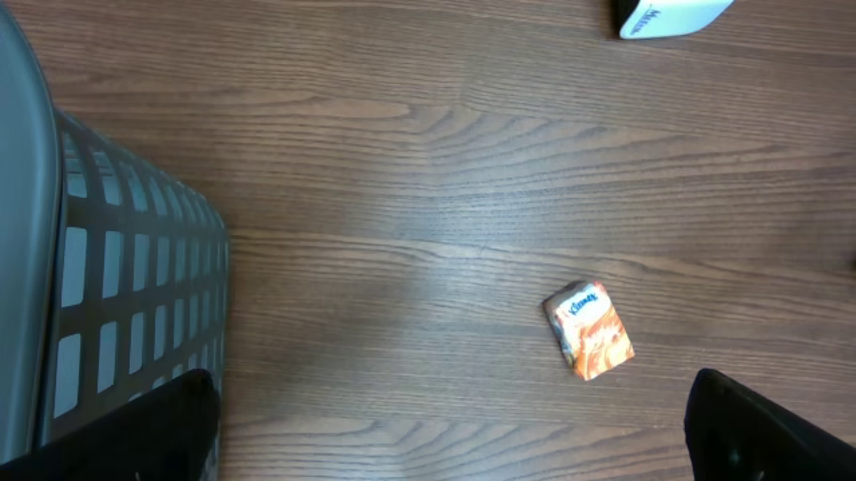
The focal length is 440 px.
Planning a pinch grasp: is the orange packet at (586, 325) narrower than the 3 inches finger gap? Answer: Yes.
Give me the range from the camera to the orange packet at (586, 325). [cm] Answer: 37.5 centimetres.
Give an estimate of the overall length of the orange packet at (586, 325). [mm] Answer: 79 millimetres.
